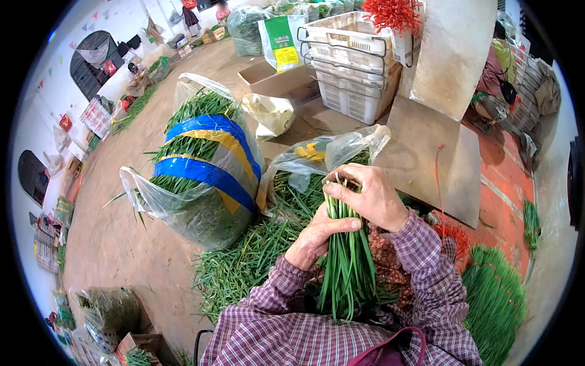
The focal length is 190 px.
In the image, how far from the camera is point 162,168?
494 millimetres

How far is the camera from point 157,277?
83.8 centimetres

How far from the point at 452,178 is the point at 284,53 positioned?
1200 millimetres

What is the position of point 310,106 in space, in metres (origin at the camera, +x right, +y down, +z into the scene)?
(0.089, -0.537, 1.223)

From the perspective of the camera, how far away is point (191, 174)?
1.556 feet

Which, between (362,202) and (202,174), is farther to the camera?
(202,174)

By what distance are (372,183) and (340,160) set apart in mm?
315

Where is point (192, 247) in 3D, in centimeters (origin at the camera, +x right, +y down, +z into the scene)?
(-60.4, 36.4, 91.7)

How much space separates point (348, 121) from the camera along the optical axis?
3.781 feet

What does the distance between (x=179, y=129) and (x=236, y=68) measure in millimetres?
1836

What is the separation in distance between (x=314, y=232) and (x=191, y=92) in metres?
0.716

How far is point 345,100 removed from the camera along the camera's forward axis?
1.032 m

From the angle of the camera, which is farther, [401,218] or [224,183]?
[224,183]

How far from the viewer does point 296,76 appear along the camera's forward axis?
100.0 centimetres

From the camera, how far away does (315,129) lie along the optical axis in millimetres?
1148

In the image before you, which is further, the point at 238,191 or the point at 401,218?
the point at 238,191

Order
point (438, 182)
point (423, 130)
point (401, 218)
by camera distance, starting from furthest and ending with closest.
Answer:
point (423, 130)
point (438, 182)
point (401, 218)

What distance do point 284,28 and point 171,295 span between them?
1.826 metres

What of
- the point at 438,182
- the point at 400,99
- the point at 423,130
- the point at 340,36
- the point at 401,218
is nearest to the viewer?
the point at 401,218

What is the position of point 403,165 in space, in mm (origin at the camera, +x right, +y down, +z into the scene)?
(329, -59, 514)

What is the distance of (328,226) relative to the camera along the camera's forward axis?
0.273m

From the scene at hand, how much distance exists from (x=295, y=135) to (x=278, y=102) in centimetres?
24.5

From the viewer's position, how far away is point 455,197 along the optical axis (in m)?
0.438
